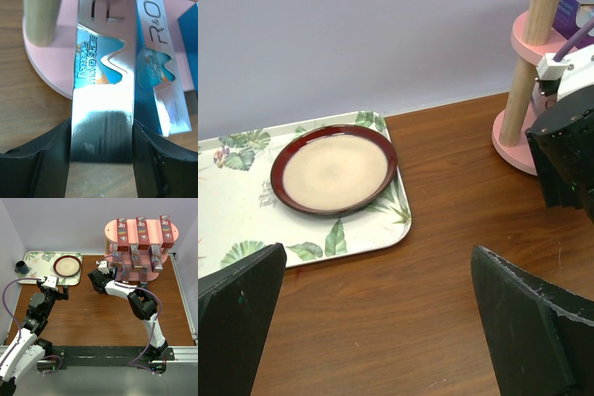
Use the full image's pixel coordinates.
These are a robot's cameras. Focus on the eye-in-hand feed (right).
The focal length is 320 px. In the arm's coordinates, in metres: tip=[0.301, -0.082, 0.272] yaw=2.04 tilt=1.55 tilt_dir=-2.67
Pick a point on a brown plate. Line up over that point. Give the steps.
Brown plate: pixel (332, 168)
Where the gripper would land: (408, 378)
Offset right in the image: about -0.112 m
Offset up in the image: about 0.307 m
Image right, in the arm's axes = (cos(yaw), sin(yaw)) = (cos(2.04), sin(2.04)) = (-0.452, 0.892)
Image up, in the arm's axes = (-sin(yaw), cos(yaw)) = (-0.892, -0.452)
Move = offset right * image right + offset up * image up = -0.112 * (-0.452, 0.892) + 0.307 * (-0.892, -0.452) = (-0.223, -0.239) m
Target = tip + move = (0.301, -0.082) + (-0.223, -0.239) = (0.078, -0.321) m
Distance to move = sqrt((-0.223)^2 + (-0.239)^2) = 0.327 m
Lined up before the move (within 0.02 m)? 0.327 >= 0.02, so no
